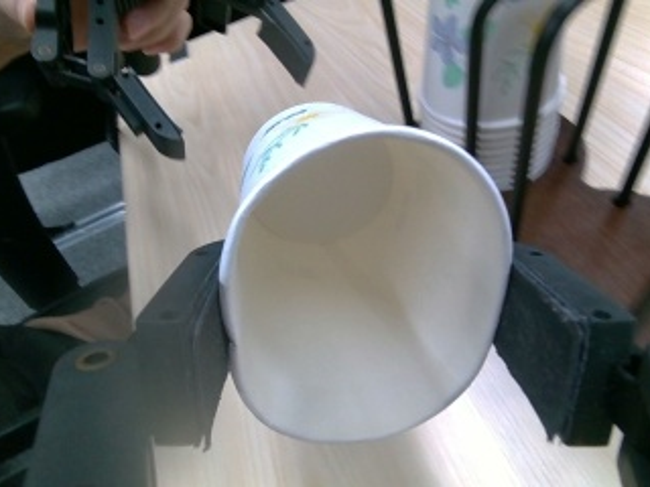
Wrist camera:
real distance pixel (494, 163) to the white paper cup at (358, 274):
4.8in
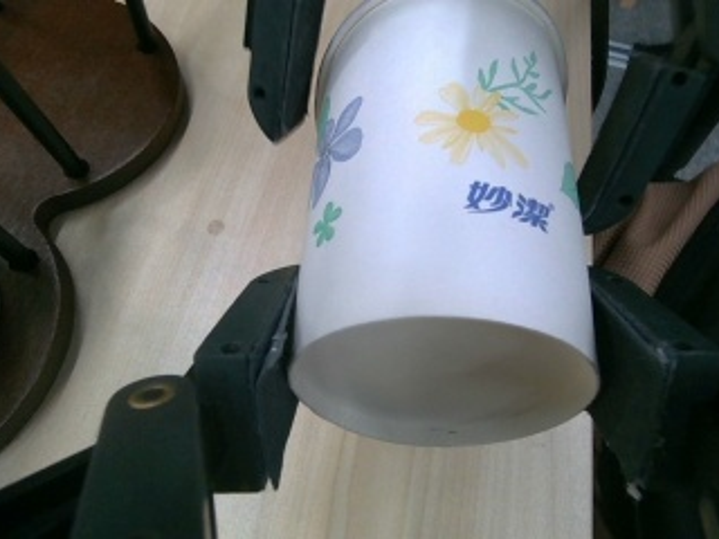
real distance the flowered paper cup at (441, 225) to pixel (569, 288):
0.8in
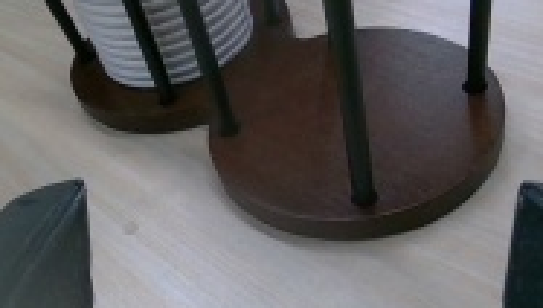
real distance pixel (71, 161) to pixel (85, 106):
1.2in
